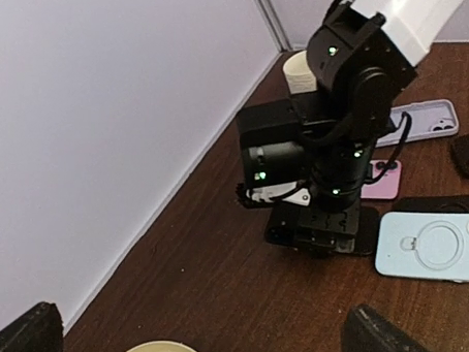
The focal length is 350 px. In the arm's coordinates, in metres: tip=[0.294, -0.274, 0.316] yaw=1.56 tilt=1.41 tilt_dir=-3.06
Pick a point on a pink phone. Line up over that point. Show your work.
Pink phone: pixel (386, 189)
Where the gripper would land: below the picture
Offset right in the picture: about 0.125 m
Offset up in the picture: about 0.270 m
Picture right, in the arm's axes = (cos(yaw), sin(yaw)) = (cos(1.56), sin(1.56)) = (0.011, 1.000)
Picture up, in the arm's axes = (-sin(yaw), cos(yaw)) = (-1.000, 0.011)
Move = offset right * picture right + offset up * picture up = 0.125 * (0.011, 1.000) + 0.270 * (-1.000, 0.011) = (-0.269, 0.128) m
Target = tip + move = (0.294, -0.274) + (-0.269, 0.128) = (0.025, -0.146) m
Distance to move = sqrt((-0.269)^2 + 0.128^2) = 0.298 m
Lined up already (within 0.02 m)? 0.298 >= 0.02, so no
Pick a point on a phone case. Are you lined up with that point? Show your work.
Phone case: pixel (428, 246)
Where the gripper would land: below the picture
Offset right in the picture: about 0.134 m
Offset up in the picture: about 0.157 m
Picture right, in the arm's axes = (cos(yaw), sin(yaw)) = (cos(1.56), sin(1.56)) = (0.011, 1.000)
Picture up, in the arm's axes = (-sin(yaw), cos(yaw)) = (-1.000, 0.011)
Move = offset right * picture right + offset up * picture up = 0.134 * (0.011, 1.000) + 0.157 * (-1.000, 0.011) = (-0.156, 0.136) m
Target = tip + move = (0.294, -0.274) + (-0.156, 0.136) = (0.138, -0.138) m
Distance to move = sqrt((-0.156)^2 + 0.136^2) = 0.207 m
Lined up (within 0.02 m)? 0.207 >= 0.02, so no
